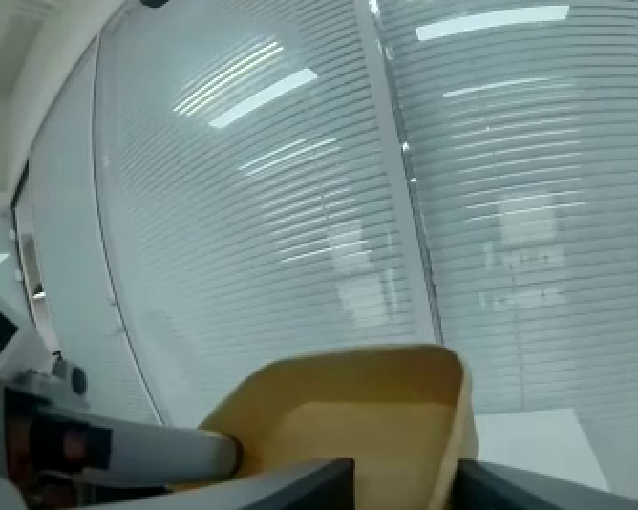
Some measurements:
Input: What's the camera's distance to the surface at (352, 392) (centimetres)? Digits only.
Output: 15.1
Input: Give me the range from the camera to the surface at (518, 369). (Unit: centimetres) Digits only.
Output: 41.0
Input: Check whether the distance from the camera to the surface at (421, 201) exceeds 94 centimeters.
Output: Nope
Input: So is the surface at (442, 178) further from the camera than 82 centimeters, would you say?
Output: Nope
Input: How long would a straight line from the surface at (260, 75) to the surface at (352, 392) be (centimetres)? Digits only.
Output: 72.2
